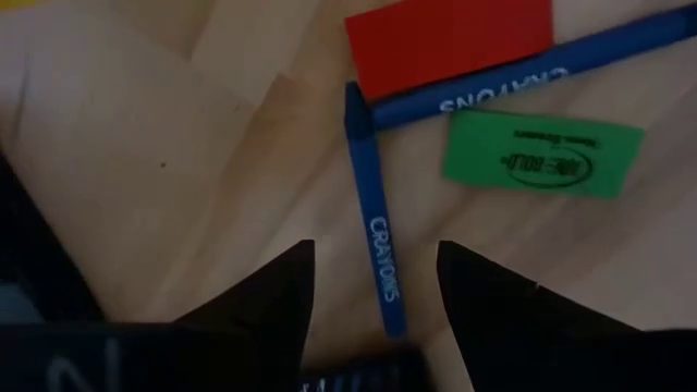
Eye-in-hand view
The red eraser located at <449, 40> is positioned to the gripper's right.
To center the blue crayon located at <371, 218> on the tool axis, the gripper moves 0.1 inches to the left and 0.5 inches up.
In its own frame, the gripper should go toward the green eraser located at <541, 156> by 1.6 inches to the right and 1.3 inches up.
